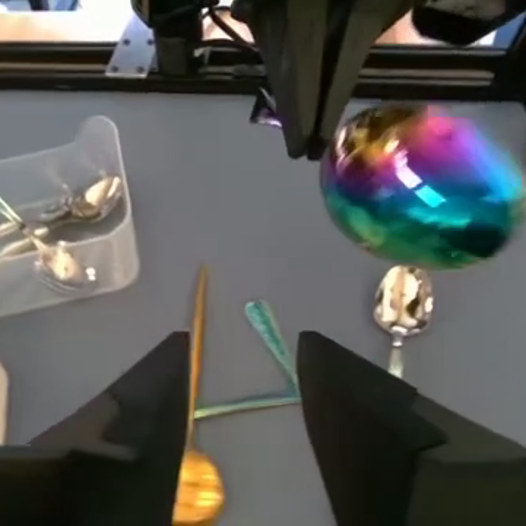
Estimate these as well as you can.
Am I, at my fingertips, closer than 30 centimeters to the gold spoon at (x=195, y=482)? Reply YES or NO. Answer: YES.
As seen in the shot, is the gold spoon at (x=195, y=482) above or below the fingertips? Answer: Below.
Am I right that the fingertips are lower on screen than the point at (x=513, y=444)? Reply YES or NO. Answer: NO.
